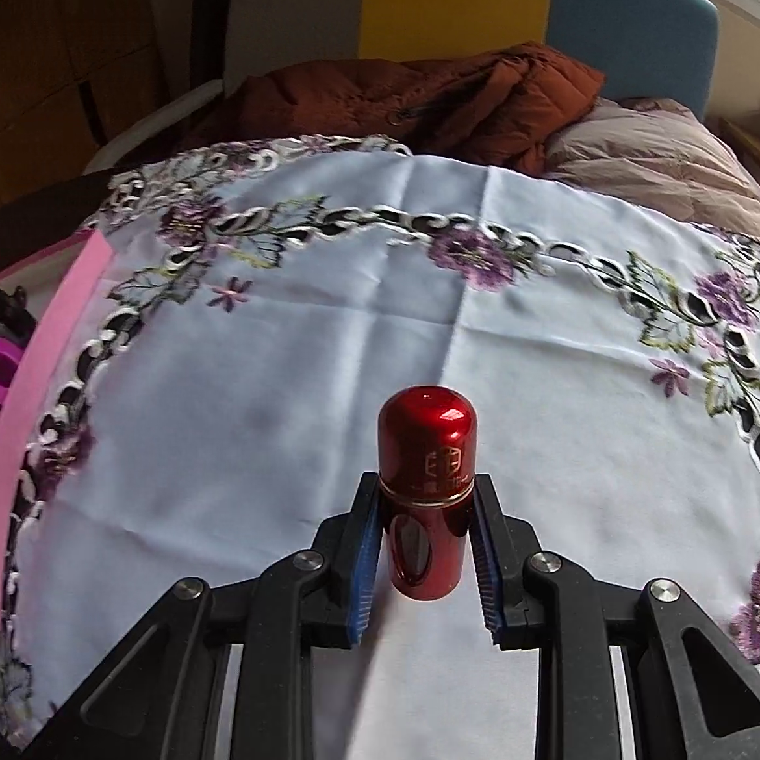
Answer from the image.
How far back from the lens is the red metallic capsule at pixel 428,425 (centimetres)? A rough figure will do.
~10 cm
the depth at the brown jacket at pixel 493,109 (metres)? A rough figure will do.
~0.46 m
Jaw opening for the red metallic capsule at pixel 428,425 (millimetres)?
~25 mm
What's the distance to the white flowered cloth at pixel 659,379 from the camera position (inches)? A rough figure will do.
~8 in
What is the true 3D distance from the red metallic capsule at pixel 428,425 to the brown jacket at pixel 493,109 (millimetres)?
~536 mm
